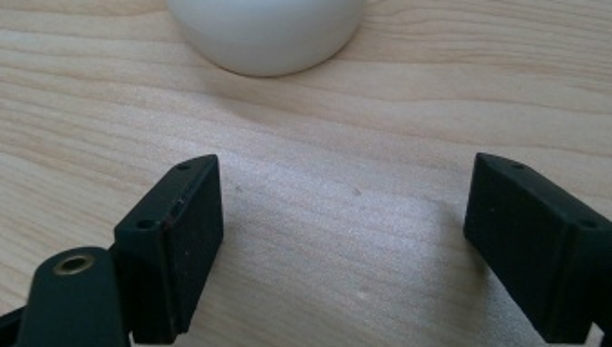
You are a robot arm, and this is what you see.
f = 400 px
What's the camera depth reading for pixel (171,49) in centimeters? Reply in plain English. About 14.0 centimeters from the camera.
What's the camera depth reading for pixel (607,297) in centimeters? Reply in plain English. About 6.2 centimeters from the camera.
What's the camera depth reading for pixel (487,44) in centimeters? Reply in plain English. About 13.9 centimeters from the camera.
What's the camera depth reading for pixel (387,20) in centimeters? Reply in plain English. About 14.5 centimeters from the camera.
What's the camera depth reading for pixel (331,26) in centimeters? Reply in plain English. About 11.6 centimeters from the camera.
